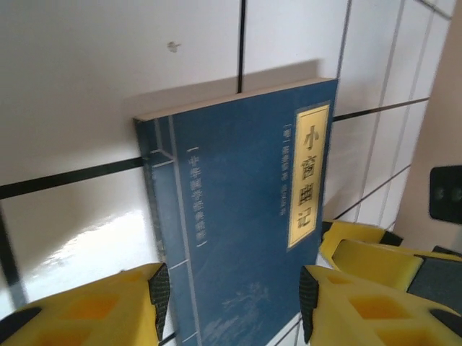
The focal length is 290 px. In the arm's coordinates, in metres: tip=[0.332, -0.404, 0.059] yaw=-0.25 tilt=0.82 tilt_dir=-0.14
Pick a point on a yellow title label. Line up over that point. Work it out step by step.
Yellow title label: at (312, 122)
Spot straight below the gripper: (166, 234)
Gap right in the image ≈ 0.098 m
Gap up in the image ≈ 0.033 m
Image right, in the arm's axes = (cos(yaw), sin(yaw)) = (cos(-0.25), sin(-0.25)) = (0.969, -0.247)
Image up, in the arm's axes = (-sin(yaw), cos(yaw)) = (0.247, 0.969)
Move = gap right × image right + gap up × image up = 0.098 × (0.969, -0.247) + 0.033 × (0.247, 0.969) = (0.103, 0.008) m
Goal = tip + move = (0.332, -0.404) + (0.103, 0.008) = (0.435, -0.396) m
Distance to move = √(0.103² + 0.008²) = 0.103 m
Lined up before moving (within 0.02 m)? 0.103 ≥ 0.02, so no
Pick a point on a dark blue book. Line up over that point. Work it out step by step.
Dark blue book: at (234, 163)
Spot straight below the gripper: (166, 234)
Gap right in the image ≈ 0.038 m
Gap up in the image ≈ 0.022 m
Image right, in the arm's axes = (cos(yaw), sin(yaw)) = (cos(-0.25), sin(-0.25)) = (0.969, -0.247)
Image up, in the arm's axes = (-sin(yaw), cos(yaw)) = (0.247, 0.969)
Move = gap right × image right + gap up × image up = 0.038 × (0.969, -0.247) + 0.022 × (0.247, 0.969) = (0.042, 0.012) m
Goal = tip + move = (0.332, -0.404) + (0.042, 0.012) = (0.374, -0.392) m
Distance to move = √(0.042² + 0.012²) = 0.044 m
Lined up before moving (within 0.02 m)? 0.044 ≥ 0.02, so no
